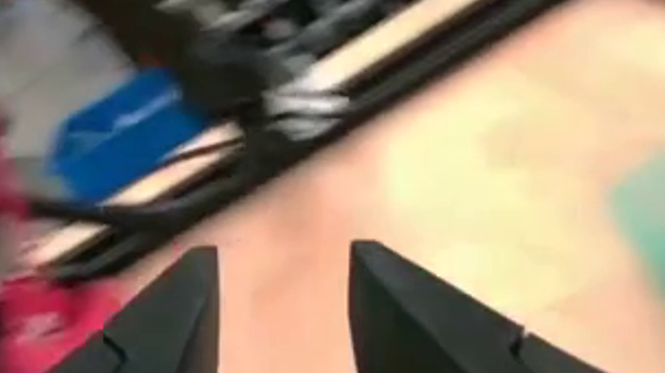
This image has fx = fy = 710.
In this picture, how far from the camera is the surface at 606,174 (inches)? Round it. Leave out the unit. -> 21
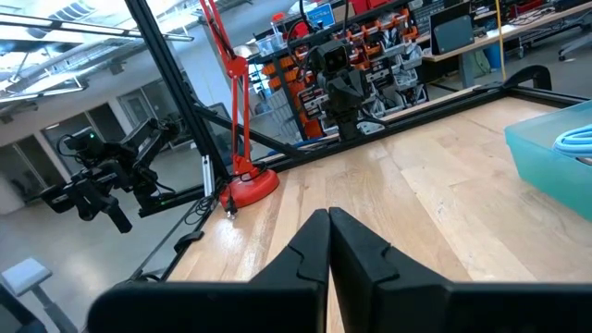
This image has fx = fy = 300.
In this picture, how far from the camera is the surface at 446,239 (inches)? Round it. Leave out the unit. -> 14
